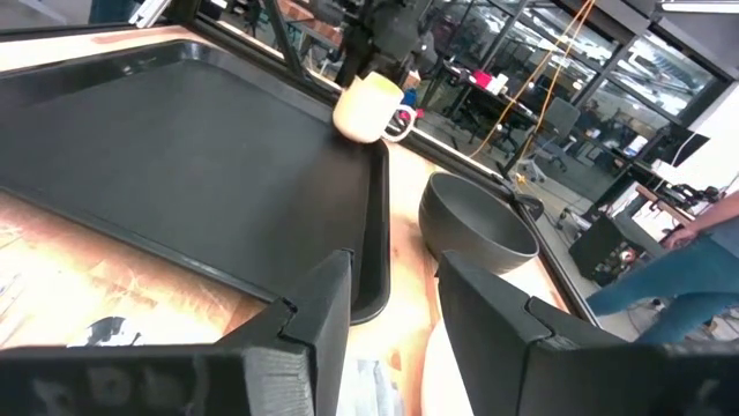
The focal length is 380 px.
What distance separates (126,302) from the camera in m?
0.225

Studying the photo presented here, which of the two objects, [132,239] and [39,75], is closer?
[132,239]

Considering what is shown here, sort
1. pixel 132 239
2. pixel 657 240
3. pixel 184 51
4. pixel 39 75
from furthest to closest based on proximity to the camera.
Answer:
pixel 657 240 > pixel 184 51 > pixel 39 75 > pixel 132 239

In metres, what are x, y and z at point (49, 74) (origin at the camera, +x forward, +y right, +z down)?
(0.330, -0.282, -0.118)

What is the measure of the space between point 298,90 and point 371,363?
51.0cm

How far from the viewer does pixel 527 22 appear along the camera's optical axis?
3867 millimetres

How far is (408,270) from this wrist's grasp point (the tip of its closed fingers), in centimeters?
30.4

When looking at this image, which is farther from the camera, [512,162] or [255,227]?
[512,162]

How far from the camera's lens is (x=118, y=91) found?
40.1 cm

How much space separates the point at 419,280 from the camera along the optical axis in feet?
1.325

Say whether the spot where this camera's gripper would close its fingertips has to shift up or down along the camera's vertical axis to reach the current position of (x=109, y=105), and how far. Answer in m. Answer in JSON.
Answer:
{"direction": "up", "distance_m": 0.121}

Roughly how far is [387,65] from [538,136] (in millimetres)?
4168

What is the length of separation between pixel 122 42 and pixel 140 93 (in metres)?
0.145

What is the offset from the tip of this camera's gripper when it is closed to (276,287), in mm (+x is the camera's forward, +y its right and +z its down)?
(184, -80, 43)

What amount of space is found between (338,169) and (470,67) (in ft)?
13.338

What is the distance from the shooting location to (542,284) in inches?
21.59

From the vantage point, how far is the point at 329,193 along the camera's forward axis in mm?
452

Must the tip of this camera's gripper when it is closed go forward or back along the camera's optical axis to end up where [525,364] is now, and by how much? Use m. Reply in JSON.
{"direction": "back", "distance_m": 0.051}

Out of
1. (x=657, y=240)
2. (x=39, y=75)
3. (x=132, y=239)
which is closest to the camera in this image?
(x=132, y=239)

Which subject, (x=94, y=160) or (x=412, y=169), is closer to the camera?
(x=94, y=160)

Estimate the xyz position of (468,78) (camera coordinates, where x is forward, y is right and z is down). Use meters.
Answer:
(3.727, 1.016, -1.292)

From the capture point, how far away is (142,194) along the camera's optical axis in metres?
0.300

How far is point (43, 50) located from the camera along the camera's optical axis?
397 mm

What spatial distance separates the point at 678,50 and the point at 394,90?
493.9 centimetres

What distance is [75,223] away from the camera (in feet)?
0.748

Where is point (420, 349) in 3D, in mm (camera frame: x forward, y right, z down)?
(320, 47, 121)

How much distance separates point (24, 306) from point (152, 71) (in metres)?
0.380
